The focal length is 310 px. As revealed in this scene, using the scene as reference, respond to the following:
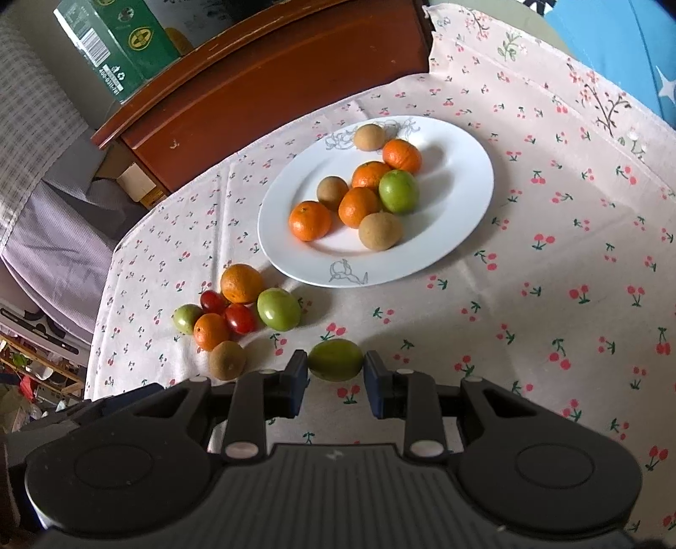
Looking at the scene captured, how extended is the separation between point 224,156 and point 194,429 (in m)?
0.424

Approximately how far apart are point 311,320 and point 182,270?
0.185 m

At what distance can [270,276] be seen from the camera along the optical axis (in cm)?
25.7

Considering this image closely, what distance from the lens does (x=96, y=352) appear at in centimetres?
31.2

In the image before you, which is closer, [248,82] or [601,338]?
[601,338]

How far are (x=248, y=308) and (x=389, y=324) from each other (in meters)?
0.109

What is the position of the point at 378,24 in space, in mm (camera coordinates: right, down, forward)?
(55, -322, 289)

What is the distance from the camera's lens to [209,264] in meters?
0.300

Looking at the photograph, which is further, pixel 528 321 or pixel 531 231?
pixel 531 231

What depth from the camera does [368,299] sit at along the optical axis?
207mm

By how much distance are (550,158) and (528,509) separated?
273 mm

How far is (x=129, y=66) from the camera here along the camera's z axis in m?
0.254

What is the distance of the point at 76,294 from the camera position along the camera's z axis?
0.527 metres

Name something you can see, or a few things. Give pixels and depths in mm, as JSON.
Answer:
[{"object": "white plate", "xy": [456, 237], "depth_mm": 191}, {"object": "green fruit", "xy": [336, 360], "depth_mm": 139}]

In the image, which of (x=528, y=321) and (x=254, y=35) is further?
(x=254, y=35)

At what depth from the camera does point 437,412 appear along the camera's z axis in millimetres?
71

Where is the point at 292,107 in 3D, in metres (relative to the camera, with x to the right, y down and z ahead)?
(-0.056, -0.235, 0.370)

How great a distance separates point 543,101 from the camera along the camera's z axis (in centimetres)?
19.2
